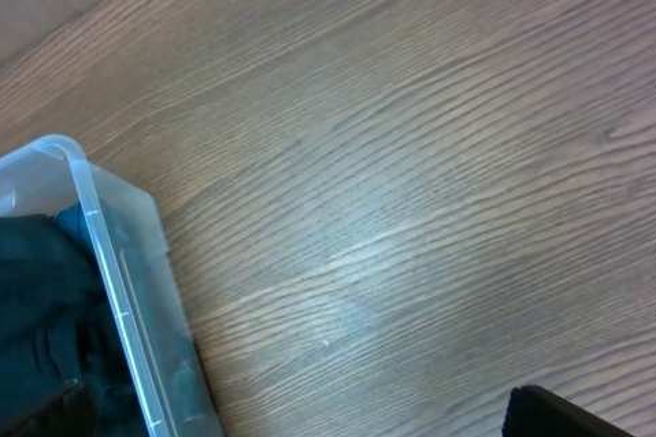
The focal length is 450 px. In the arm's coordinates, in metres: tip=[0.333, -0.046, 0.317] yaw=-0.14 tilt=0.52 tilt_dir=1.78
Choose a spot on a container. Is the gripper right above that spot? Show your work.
Container: pixel (44, 178)
Spot straight below the gripper: (369, 300)
Gap right in the image ≈ -0.270 m
Gap up in the image ≈ 0.106 m
Image right, in the arm's axes = (cos(yaw), sin(yaw)) = (cos(-0.14), sin(-0.14)) = (0.990, -0.140)
Image up, in the arm's axes = (-sin(yaw), cos(yaw)) = (0.140, 0.990)
Move = gap right × image right + gap up × image up = -0.270 × (0.990, -0.140) + 0.106 × (0.140, 0.990) = (-0.252, 0.143) m
New position = tip + move = (0.333, -0.046) + (-0.252, 0.143) = (0.081, 0.097) m
Length of the move = √((-0.252)² + 0.143²) = 0.290 m
Lined up (within 0.02 m)? 0.290 ≥ 0.02, so no
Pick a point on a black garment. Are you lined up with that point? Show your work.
Black garment: pixel (13, 314)
Spot straight below the gripper: (369, 300)
Gap right in the image ≈ -0.291 m
Gap up in the image ≈ -0.010 m
Image right, in the arm's axes = (cos(yaw), sin(yaw)) = (cos(-0.14), sin(-0.14)) = (0.990, -0.140)
Image up, in the arm's axes = (-sin(yaw), cos(yaw)) = (0.140, 0.990)
Move = gap right × image right + gap up × image up = -0.291 × (0.990, -0.140) + (-0.010) × (0.140, 0.990) = (-0.289, 0.031) m
New position = tip + move = (0.333, -0.046) + (-0.289, 0.031) = (0.044, -0.015) m
Length of the move = √((-0.289)² + 0.031²) = 0.291 m
Lined up (within 0.02 m)? 0.291 ≥ 0.02, so no
